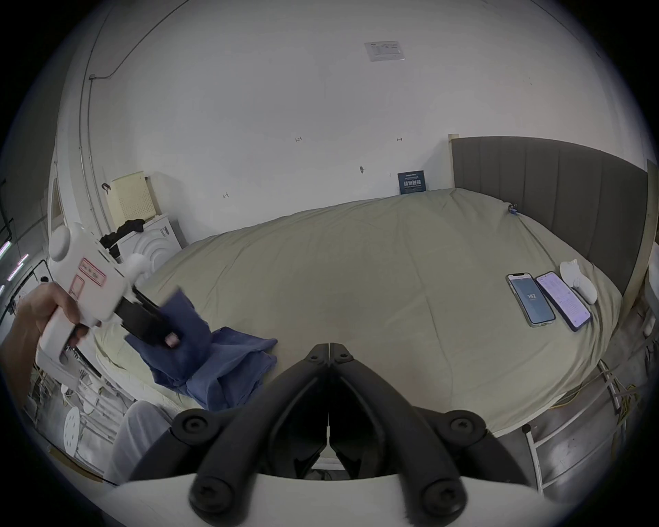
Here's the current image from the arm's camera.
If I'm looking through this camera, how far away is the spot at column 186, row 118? 95.6 cm, roughly.
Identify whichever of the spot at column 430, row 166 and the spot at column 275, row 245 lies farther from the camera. The spot at column 430, row 166.
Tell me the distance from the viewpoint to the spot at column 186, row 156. That's 111.9 cm.
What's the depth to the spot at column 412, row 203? 82.8 cm.
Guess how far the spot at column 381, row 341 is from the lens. 29.6 cm.
